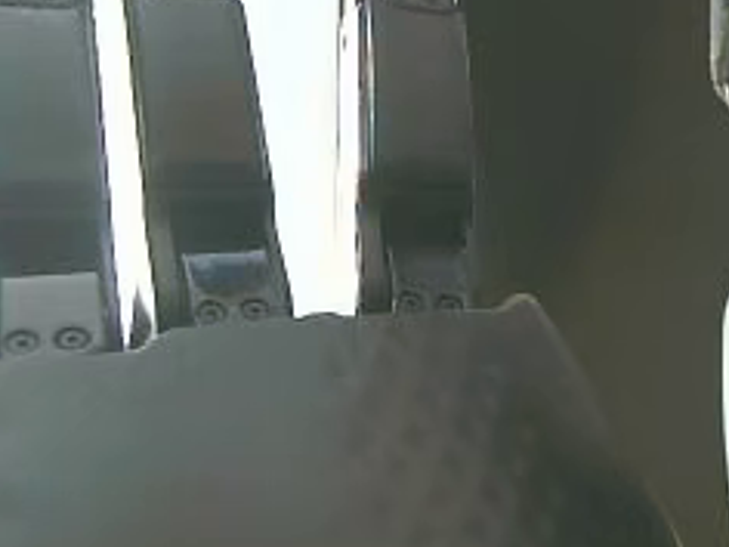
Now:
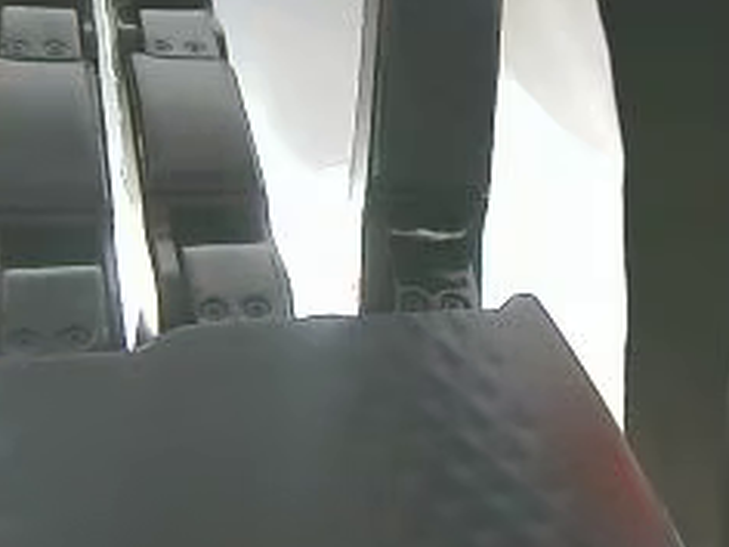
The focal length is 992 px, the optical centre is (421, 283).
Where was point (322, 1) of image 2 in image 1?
out of view
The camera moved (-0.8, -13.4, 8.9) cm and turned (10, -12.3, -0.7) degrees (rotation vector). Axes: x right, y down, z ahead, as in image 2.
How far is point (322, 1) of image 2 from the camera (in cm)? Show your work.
In image 1: out of view, so can't triangulate
Depth by eye: about 44.0 cm
